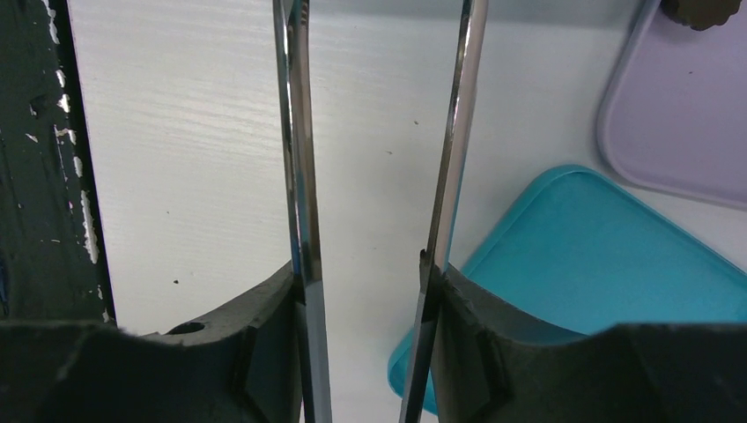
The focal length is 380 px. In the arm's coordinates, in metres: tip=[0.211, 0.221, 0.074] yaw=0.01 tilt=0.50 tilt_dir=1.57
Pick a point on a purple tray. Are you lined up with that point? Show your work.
Purple tray: pixel (673, 114)
Where the gripper would land: (368, 197)
Offset right in the image ≈ 0.153 m
Offset up in the image ≈ 0.047 m
Image right, in the arm's axes = (cos(yaw), sin(yaw)) = (cos(0.01), sin(0.01)) = (1.000, 0.010)
Image up, in the arm's axes = (-sin(yaw), cos(yaw)) = (-0.010, 1.000)
Move = offset right × image right + offset up × image up = 0.153 × (1.000, 0.010) + 0.047 × (-0.010, 1.000) = (0.153, 0.049) m
Target = tip + move = (0.211, 0.221) + (0.153, 0.049) = (0.364, 0.270) m
Length of the move = √(0.153² + 0.049²) = 0.161 m
Lined up (within 0.02 m)? 0.161 ≥ 0.02, so no
